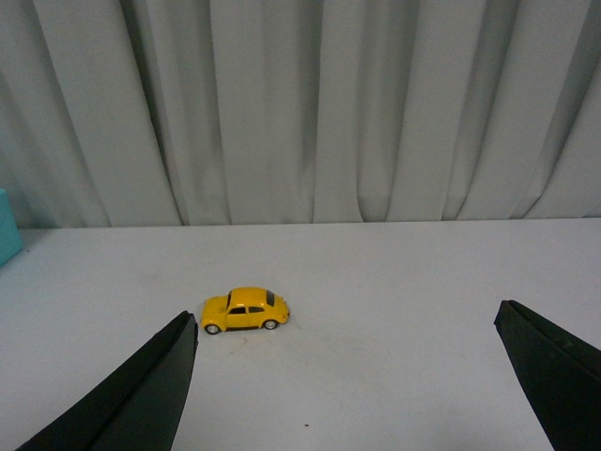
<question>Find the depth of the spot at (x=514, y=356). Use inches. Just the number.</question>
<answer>3.7</answer>
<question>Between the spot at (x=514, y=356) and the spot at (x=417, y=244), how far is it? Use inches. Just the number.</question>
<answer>21.4</answer>
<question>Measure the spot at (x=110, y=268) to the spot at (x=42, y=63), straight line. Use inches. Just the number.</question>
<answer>11.4</answer>
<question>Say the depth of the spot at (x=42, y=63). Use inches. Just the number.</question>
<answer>18.2</answer>
